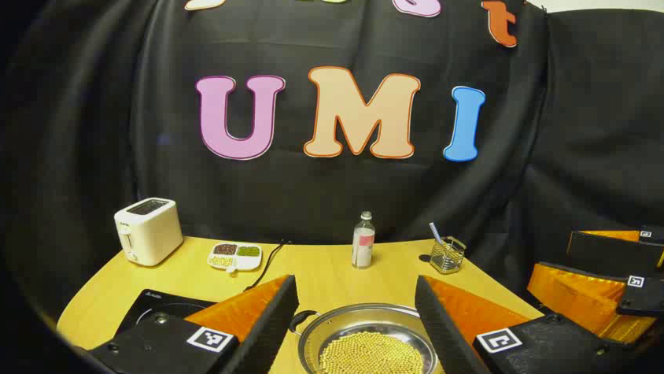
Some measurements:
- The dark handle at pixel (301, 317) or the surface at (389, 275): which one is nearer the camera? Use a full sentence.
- From the camera's viewpoint, the closer of the dark handle at pixel (301, 317) and the surface at (389, 275) is the dark handle at pixel (301, 317).
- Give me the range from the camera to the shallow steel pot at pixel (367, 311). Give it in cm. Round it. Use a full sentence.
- The camera sees the shallow steel pot at pixel (367, 311) at a depth of 43 centimetres.
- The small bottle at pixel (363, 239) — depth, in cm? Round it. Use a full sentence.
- From where the picture was taken, the small bottle at pixel (363, 239) is about 69 centimetres away.
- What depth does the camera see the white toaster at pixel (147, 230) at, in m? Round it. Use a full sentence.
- Measured from the camera, the white toaster at pixel (147, 230) is 0.52 metres away.
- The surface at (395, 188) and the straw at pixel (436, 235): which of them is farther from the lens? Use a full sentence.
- Comparing the surface at (395, 188) with the straw at pixel (436, 235), the object at greater depth is the surface at (395, 188).
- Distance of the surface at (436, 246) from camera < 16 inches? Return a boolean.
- false
